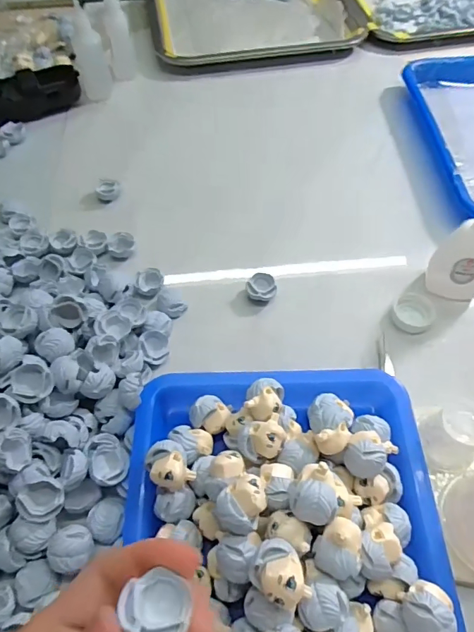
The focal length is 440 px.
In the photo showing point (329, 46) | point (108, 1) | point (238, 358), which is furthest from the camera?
point (329, 46)

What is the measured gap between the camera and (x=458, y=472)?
0.275 m

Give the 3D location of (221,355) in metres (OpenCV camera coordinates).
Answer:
(-0.012, 0.030, 0.330)

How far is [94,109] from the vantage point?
19.67 inches

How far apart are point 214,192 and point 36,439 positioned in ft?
0.956

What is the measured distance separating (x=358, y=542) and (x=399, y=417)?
8.6 centimetres

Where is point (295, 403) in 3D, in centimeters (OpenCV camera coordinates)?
(3.8, 5.7, 29.3)

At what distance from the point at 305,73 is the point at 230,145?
0.480 ft

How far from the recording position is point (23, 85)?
47.3 centimetres

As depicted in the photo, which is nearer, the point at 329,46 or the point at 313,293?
the point at 313,293

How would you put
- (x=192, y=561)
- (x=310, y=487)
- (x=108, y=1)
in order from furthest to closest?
(x=108, y=1)
(x=310, y=487)
(x=192, y=561)

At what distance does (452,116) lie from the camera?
1.513 ft

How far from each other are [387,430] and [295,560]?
10.4cm

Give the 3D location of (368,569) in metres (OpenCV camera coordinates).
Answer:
(0.066, 0.127, 0.223)

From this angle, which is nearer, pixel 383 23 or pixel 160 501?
pixel 160 501

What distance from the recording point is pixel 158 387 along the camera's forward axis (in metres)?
0.292

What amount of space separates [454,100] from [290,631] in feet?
1.676

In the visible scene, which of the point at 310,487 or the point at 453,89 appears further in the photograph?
the point at 453,89

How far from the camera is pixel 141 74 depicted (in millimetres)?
530

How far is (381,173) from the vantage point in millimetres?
444

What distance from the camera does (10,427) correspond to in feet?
0.843

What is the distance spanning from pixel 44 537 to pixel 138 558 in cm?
12.1

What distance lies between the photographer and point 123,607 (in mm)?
144
